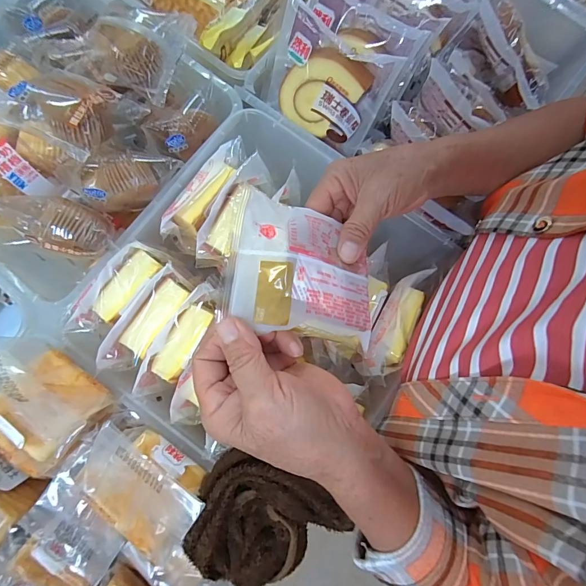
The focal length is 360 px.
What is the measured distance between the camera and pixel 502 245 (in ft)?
0.826

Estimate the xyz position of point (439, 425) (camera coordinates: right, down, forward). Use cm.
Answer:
(9.7, 8.6, 24.2)

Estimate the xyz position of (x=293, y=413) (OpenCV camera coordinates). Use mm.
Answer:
(1, 60, 186)

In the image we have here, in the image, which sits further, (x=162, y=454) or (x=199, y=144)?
(x=199, y=144)

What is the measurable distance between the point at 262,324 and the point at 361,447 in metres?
0.089

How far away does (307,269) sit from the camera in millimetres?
238

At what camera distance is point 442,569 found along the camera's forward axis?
0.732 feet

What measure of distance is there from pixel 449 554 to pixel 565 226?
8.27 inches

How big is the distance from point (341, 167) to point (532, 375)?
0.182 metres

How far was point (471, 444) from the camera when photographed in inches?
8.35

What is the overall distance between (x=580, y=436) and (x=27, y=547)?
411mm

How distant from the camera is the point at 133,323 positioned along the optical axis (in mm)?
331

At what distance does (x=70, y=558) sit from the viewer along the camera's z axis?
0.325m

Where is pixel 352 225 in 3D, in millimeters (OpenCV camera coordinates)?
(44, -51, 266)

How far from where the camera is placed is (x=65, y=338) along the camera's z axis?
327 millimetres

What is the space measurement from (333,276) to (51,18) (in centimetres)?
40.4

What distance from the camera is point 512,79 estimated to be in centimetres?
34.2

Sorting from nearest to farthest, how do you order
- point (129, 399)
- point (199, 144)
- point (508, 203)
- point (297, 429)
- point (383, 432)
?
point (297, 429)
point (508, 203)
point (383, 432)
point (129, 399)
point (199, 144)

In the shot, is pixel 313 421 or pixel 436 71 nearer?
pixel 313 421

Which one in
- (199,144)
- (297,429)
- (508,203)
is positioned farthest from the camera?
(199,144)

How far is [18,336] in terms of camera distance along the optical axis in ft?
1.077

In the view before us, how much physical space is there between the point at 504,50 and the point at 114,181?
0.385 m

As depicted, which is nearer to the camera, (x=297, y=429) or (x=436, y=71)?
(x=297, y=429)
